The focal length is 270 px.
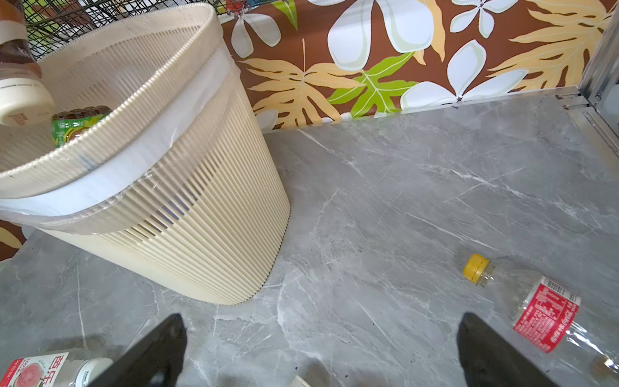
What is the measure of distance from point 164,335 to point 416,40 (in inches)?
21.03

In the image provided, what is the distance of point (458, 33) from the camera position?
17.52 inches

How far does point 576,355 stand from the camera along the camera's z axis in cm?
27.4

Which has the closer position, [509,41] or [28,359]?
[28,359]

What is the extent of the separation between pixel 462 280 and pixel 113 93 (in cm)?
52.7

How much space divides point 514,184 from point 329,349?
34.4 centimetres

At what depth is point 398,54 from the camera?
1.593ft

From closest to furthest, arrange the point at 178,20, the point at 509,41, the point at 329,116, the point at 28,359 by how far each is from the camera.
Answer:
the point at 178,20, the point at 28,359, the point at 509,41, the point at 329,116

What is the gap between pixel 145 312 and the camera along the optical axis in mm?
443

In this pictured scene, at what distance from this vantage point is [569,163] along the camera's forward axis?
38.6 cm

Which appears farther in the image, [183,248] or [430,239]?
[430,239]

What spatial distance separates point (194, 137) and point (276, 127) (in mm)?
431

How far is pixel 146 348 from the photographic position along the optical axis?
0.268 ft

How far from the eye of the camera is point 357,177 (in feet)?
1.57

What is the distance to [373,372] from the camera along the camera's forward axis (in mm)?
316

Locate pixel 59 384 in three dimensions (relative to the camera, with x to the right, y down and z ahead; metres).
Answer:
(-0.316, 0.224, 0.367)

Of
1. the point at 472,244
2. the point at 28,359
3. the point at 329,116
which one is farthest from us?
the point at 329,116

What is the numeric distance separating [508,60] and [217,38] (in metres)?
0.51

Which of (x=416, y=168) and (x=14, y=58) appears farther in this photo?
(x=416, y=168)

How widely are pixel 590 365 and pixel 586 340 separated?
5.8cm

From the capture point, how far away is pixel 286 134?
0.61m

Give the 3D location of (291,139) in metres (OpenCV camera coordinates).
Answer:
(-0.038, -0.112, 0.592)

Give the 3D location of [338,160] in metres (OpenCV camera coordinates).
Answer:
(0.056, -0.060, 0.517)
